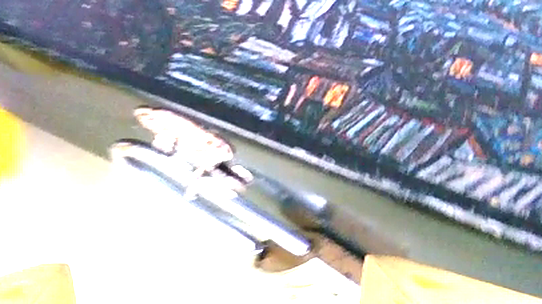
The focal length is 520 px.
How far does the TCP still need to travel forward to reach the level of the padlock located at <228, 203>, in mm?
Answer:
approximately 34 millimetres
